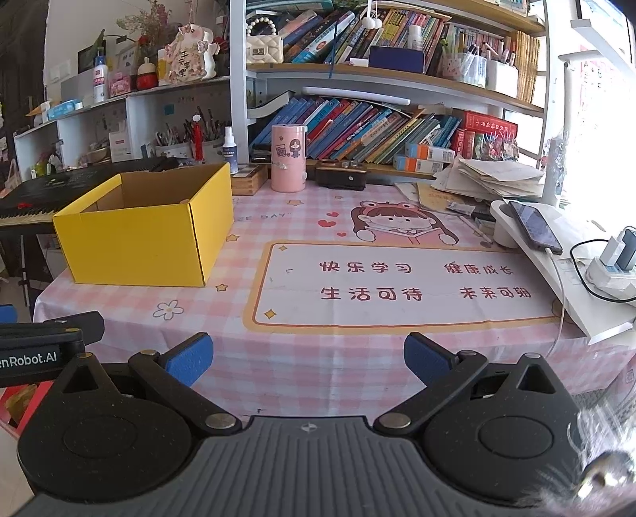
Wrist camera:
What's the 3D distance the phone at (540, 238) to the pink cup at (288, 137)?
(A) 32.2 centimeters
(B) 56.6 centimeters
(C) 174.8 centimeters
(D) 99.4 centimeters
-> (B) 56.6 centimeters
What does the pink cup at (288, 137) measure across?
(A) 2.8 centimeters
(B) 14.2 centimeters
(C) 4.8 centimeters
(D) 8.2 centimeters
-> (D) 8.2 centimeters
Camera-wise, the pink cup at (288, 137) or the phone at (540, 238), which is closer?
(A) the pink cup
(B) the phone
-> (B) the phone
